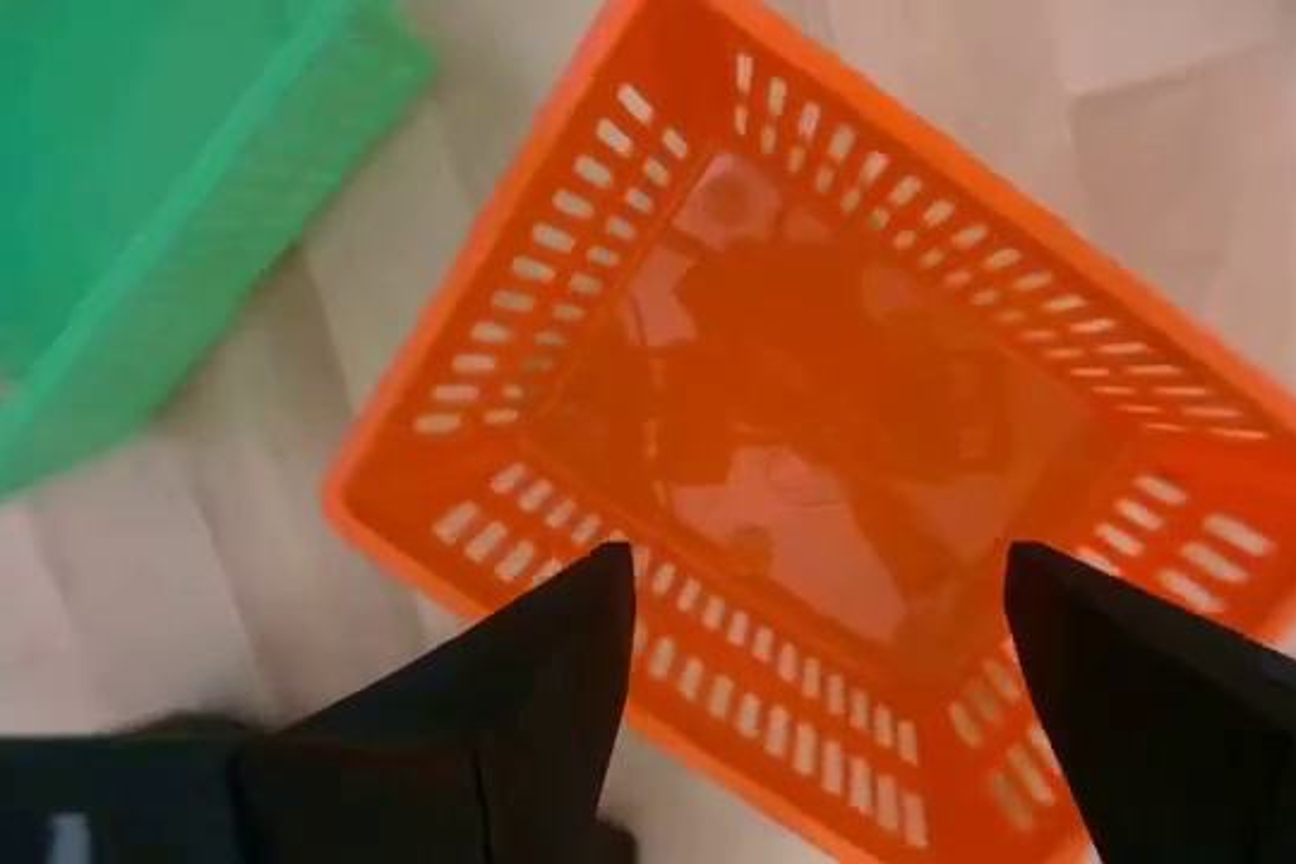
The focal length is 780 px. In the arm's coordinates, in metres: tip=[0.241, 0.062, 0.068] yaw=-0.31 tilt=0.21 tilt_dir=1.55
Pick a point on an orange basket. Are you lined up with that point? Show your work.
Orange basket: at (862, 433)
Going straight down, the gripper lands at: (820, 464)
Gap right in the image ≈ 0.010 m
Gap up in the image ≈ 0.007 m
Image right, in the arm's axes = (cos(yaw), sin(yaw)) = (cos(-0.31), sin(-0.31)) = (0.952, -0.305)
Image up, in the arm's axes = (-sin(yaw), cos(yaw)) = (0.305, 0.952)
Move = gap right × image right + gap up × image up = 0.010 × (0.952, -0.305) + 0.007 × (0.305, 0.952) = (0.012, 0.004) m
New position = tip + move = (0.241, 0.062) + (0.012, 0.004) = (0.253, 0.066) m
Length of the move = √(0.012² + 0.004²) = 0.013 m
Lined up (within 0.02 m)? 0.013 < 0.02, so yes
